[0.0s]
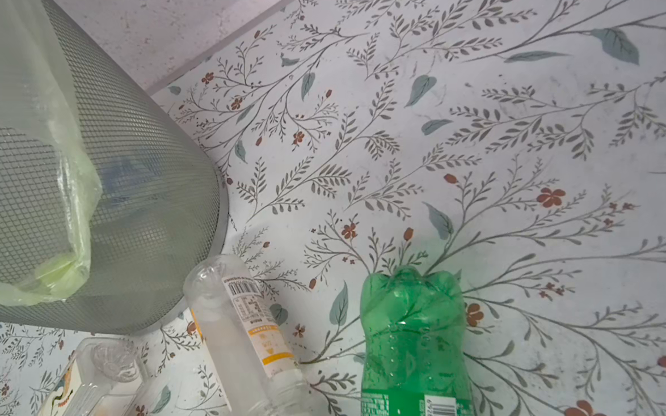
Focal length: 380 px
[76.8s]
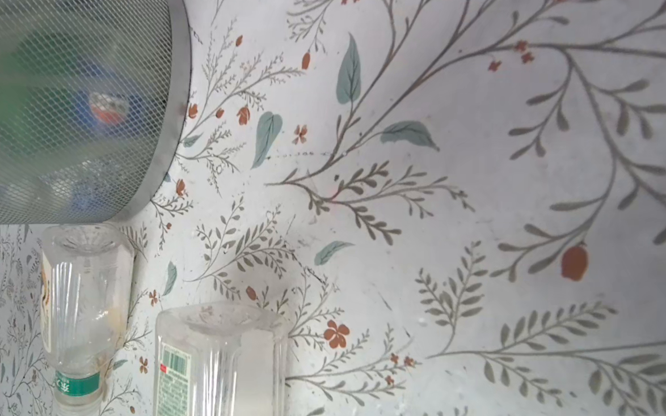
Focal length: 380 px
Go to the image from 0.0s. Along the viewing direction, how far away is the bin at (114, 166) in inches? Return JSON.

{"value_in": 9.8}

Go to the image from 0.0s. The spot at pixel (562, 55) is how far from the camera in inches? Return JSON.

{"value_in": 12.6}

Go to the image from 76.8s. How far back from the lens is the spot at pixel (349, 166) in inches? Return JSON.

{"value_in": 7.7}

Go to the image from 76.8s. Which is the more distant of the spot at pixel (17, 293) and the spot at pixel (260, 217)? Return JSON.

{"value": "spot at pixel (17, 293)"}

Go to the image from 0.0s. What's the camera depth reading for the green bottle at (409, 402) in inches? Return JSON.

{"value_in": 8.0}

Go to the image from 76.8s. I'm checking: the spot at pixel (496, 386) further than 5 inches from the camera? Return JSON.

{"value": true}

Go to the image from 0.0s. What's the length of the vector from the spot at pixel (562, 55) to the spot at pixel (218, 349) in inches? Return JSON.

{"value_in": 12.8}

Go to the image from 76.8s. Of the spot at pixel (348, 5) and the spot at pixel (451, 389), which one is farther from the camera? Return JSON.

{"value": "spot at pixel (348, 5)"}

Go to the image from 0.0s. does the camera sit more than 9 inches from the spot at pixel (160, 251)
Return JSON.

{"value": true}

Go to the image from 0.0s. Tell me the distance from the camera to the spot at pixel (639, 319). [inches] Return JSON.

{"value_in": 9.4}

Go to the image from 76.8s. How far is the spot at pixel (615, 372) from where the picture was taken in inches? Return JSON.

{"value_in": 5.4}

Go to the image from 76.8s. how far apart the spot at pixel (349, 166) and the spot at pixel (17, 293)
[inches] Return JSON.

{"value_in": 21.9}

